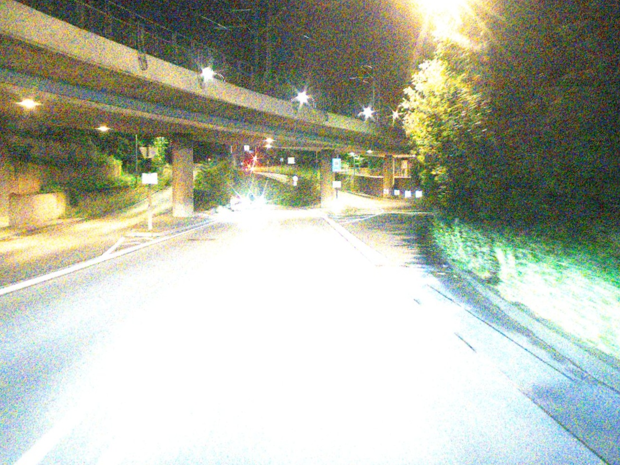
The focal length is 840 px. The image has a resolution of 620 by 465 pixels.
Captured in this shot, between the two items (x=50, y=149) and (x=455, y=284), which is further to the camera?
(x=50, y=149)

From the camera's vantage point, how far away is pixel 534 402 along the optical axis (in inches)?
262

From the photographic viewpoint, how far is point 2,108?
3371 cm

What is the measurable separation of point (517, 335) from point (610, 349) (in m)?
2.16

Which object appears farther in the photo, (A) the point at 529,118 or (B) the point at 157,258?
(B) the point at 157,258

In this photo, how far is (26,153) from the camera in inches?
1981

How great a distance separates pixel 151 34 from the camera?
34870mm

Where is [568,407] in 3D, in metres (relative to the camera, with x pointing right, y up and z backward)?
(1.96, -1.27, -6.43)

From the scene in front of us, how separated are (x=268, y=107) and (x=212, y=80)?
8748 mm

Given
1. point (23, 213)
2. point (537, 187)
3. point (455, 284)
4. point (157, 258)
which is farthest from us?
point (23, 213)

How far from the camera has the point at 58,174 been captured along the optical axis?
195 ft

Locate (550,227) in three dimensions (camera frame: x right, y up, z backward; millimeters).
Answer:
(4065, 80, -14213)

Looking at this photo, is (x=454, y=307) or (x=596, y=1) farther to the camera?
(x=454, y=307)

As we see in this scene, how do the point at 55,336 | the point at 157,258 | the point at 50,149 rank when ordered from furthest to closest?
the point at 50,149 > the point at 157,258 > the point at 55,336

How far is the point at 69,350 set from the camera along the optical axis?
874 centimetres

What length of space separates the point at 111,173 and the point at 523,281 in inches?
2754

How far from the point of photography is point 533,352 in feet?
28.2

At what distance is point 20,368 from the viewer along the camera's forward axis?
25.7 feet

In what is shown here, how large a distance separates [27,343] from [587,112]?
7075 millimetres

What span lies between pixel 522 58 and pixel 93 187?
53.1 m

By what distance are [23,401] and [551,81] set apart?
340 inches

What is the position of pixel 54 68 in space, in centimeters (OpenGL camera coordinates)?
(-867, 529, -2856)

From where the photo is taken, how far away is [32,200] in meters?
45.7
